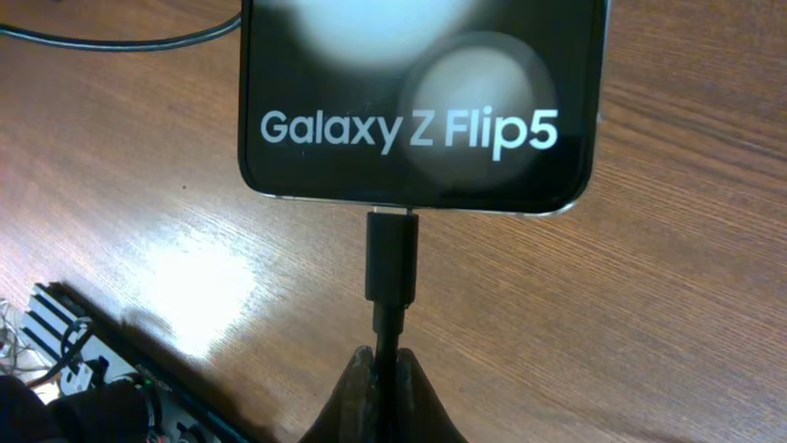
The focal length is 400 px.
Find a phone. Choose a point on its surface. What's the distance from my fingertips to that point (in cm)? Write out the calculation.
Where the fingertips would meet: at (389, 367), depth ≈ 9.5 cm
Phone: at (419, 100), depth ≈ 7.3 cm
Ahead = object depth - fingertip depth = 7.3 - 9.5 = -2.2 cm
Right of the fingertips ≈ 0.6 cm
Down from the fingertips ≈ -5.7 cm
Straight-line distance = √(ahead² + right² + down²) = √((-2.2)² + 0.6² + (-5.7)²) = 6.1 cm
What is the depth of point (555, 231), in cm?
26.5
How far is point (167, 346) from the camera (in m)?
0.38
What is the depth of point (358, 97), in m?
0.08
